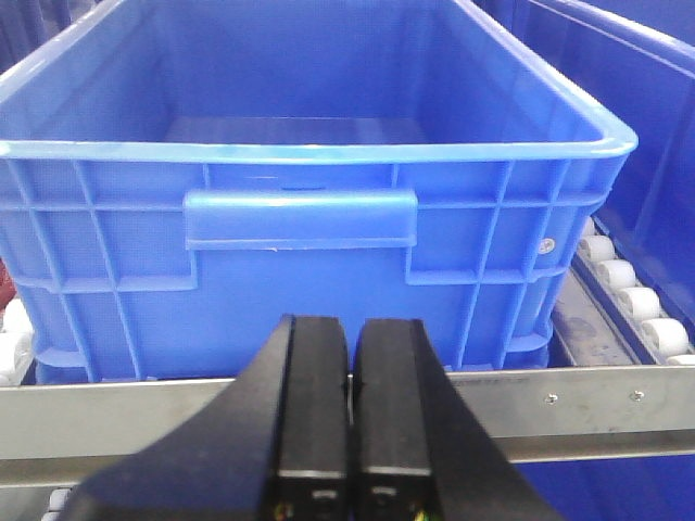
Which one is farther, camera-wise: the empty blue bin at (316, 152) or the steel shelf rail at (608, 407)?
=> The steel shelf rail
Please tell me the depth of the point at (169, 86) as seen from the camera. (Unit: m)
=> About 0.605 meters
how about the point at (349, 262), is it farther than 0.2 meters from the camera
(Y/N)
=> Y
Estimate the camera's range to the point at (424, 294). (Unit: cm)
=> About 29.0 centimeters
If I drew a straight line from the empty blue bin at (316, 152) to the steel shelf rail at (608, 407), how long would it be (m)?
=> About 0.248 meters
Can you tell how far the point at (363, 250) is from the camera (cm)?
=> About 26.4 centimeters
